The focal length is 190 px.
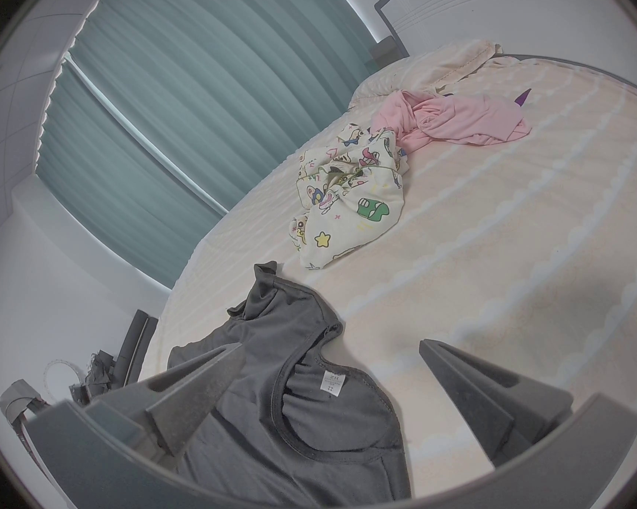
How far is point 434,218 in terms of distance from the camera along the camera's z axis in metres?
0.211

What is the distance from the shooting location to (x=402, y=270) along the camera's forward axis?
0.664 feet

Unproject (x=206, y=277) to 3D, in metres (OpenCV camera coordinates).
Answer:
(-0.443, 0.092, 0.698)

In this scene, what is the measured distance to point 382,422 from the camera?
0.125 metres

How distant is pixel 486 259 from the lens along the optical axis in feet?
0.475

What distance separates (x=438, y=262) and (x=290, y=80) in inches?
59.70

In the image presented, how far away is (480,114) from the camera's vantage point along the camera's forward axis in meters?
0.202

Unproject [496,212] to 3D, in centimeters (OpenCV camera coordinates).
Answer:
(19.4, -4.5, 15.7)

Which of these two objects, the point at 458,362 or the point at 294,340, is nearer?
the point at 458,362

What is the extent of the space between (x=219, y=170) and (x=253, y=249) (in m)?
1.272

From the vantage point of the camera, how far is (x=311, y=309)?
24.6 centimetres

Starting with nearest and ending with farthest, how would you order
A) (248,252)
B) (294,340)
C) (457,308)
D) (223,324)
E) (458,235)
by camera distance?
(457,308) < (458,235) < (294,340) < (223,324) < (248,252)

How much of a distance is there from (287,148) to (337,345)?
59.17 inches

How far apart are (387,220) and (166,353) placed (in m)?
0.855

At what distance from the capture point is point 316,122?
1.253 m

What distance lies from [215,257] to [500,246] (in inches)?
34.84

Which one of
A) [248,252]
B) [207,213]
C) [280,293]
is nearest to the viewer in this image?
[280,293]

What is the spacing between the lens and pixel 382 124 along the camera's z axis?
0.313 meters

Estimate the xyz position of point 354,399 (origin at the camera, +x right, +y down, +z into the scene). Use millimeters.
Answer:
(33, 135, 151)

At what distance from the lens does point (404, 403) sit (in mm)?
127

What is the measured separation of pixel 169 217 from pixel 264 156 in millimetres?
1145

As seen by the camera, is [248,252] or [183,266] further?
[183,266]

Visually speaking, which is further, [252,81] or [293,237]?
[252,81]
